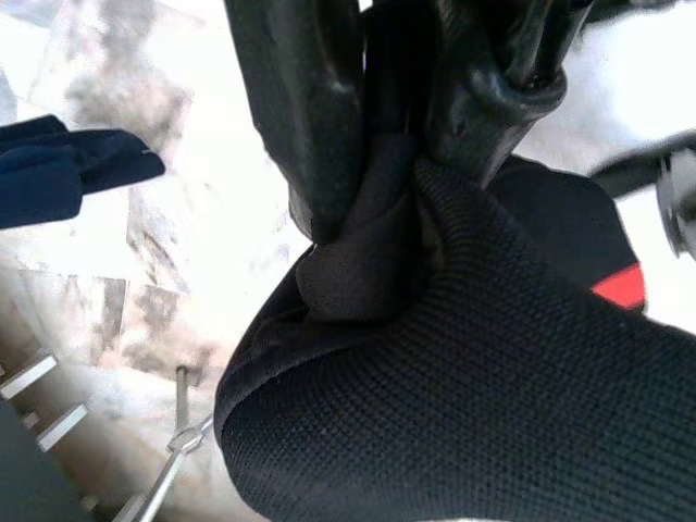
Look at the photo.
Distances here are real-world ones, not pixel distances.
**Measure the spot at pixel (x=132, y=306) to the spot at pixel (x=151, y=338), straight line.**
3.9 inches

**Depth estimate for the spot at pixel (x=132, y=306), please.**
43.4 inches

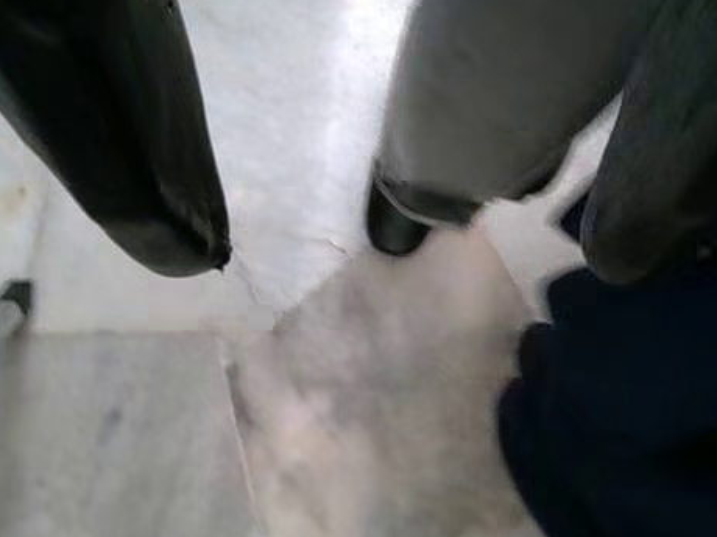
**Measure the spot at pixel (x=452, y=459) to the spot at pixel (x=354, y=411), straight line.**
4.1 inches

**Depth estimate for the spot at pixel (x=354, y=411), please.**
22.9 inches

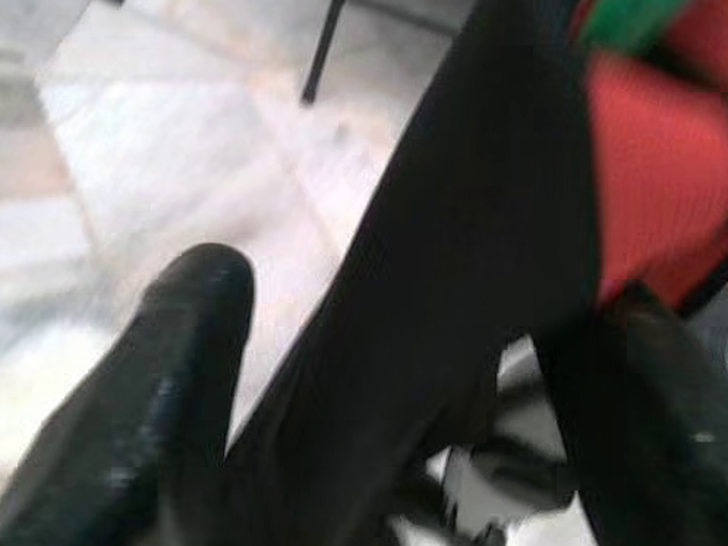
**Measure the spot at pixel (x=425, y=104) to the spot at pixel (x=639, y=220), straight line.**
1.2 inches

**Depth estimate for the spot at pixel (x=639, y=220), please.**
2.6 inches

